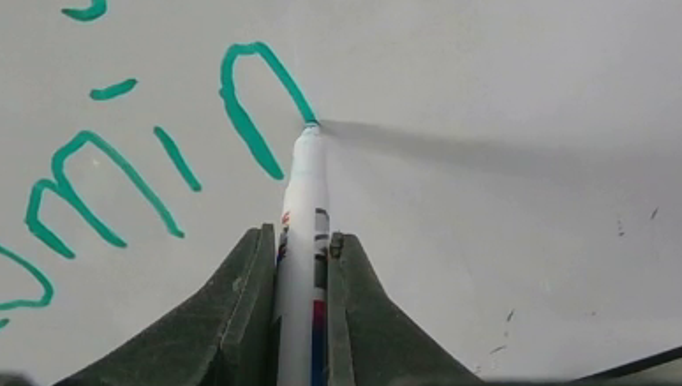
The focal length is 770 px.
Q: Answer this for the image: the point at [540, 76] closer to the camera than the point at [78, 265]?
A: Yes
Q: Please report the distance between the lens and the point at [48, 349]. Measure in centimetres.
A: About 25.1 cm
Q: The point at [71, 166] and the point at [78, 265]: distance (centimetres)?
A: About 3.8 cm
